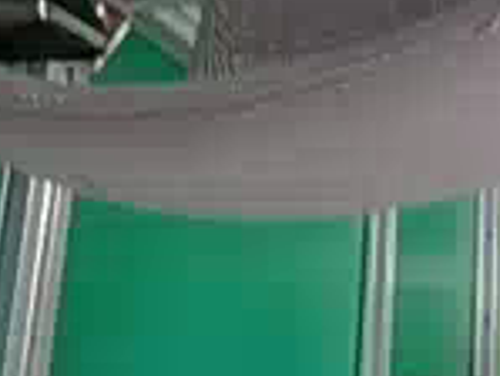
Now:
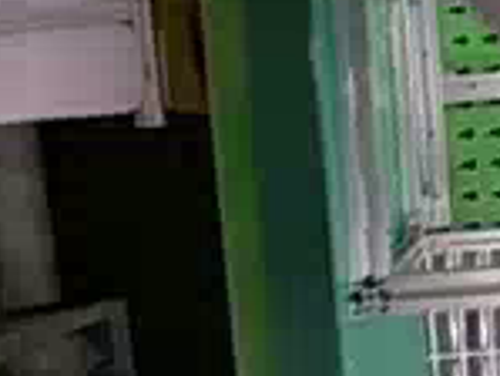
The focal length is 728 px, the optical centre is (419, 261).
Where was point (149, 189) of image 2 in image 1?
hidden
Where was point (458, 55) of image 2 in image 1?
out of view
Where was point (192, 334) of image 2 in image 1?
out of view
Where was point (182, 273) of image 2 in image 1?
out of view
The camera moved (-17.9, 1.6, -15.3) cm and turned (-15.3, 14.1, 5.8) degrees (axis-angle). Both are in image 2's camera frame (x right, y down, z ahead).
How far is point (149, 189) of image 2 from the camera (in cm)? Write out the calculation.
Same point in image 1: hidden, so can't triangulate
Depth ≈ 124.9 cm
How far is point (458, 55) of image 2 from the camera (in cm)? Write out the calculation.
Same point in image 1: out of view, so can't triangulate
Depth ≈ 116.9 cm
